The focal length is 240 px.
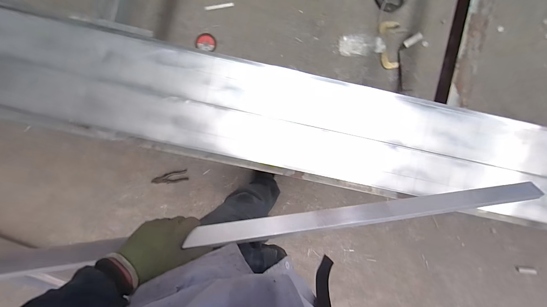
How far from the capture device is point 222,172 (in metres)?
1.276

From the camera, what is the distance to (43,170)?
1.301 m

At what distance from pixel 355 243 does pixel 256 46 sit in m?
1.191

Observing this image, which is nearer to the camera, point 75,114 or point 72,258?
point 72,258

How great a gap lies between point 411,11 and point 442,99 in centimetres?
70.6

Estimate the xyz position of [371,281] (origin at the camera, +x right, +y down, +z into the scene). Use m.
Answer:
(0.543, 0.711, 1.323)

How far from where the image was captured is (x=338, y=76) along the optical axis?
1281mm

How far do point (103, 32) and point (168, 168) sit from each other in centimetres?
67.7

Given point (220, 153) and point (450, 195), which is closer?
point (450, 195)

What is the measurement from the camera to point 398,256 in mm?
1312

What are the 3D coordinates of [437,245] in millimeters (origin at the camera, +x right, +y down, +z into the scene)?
(933, 521, 1352)

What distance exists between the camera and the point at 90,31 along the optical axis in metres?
0.747

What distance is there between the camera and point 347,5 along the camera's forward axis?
4.117 ft

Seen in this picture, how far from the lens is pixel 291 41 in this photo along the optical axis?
1252 mm

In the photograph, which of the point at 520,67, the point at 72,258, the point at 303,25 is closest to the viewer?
the point at 72,258

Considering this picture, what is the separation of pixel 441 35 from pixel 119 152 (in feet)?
5.870

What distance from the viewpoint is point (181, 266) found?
16.72 inches

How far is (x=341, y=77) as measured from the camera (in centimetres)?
128.5

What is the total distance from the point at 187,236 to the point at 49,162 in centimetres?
133.2

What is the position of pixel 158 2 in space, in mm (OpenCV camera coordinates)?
(-582, -766, 1208)

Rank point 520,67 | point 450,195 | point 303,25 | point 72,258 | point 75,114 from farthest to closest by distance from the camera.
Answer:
1. point 520,67
2. point 303,25
3. point 75,114
4. point 450,195
5. point 72,258

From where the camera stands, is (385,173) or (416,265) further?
(416,265)

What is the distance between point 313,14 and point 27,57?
1.198 metres
